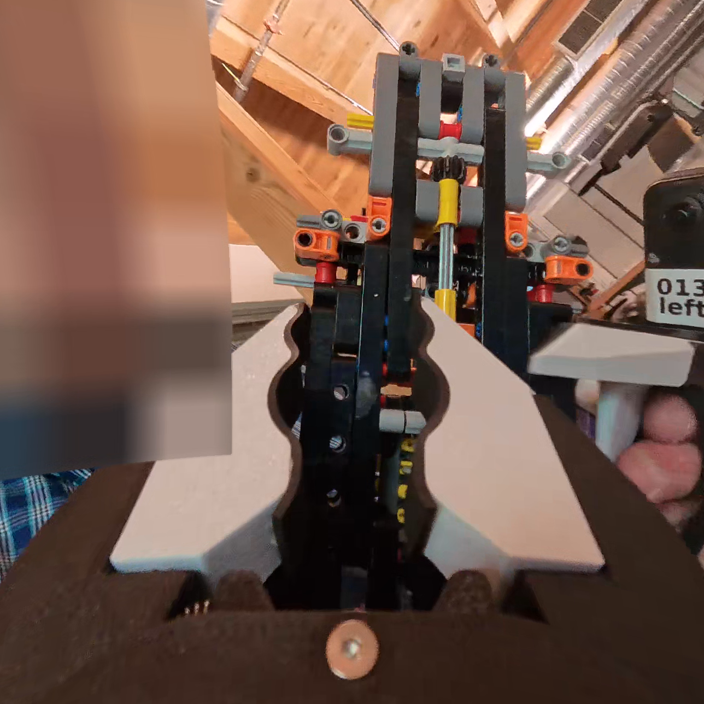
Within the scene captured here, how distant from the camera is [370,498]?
125 millimetres

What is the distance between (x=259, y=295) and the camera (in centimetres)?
341.7

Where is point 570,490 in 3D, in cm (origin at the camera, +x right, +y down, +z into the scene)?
(3.6, 2.3, 7.3)

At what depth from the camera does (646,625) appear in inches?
2.19

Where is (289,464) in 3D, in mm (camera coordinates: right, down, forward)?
(-11, 20, 77)

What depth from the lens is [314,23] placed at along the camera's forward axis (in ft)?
9.778

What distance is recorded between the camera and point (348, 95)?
3.730m

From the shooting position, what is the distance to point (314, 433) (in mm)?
129

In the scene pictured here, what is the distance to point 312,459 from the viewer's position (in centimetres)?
12.7

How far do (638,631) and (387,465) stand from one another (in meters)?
0.081

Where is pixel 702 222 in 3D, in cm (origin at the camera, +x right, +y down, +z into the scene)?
(17.0, -6.3, 21.1)

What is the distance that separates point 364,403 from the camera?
130 mm

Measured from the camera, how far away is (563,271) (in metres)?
0.151

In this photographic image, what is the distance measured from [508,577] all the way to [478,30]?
196.87 inches

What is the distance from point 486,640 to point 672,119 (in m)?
2.560
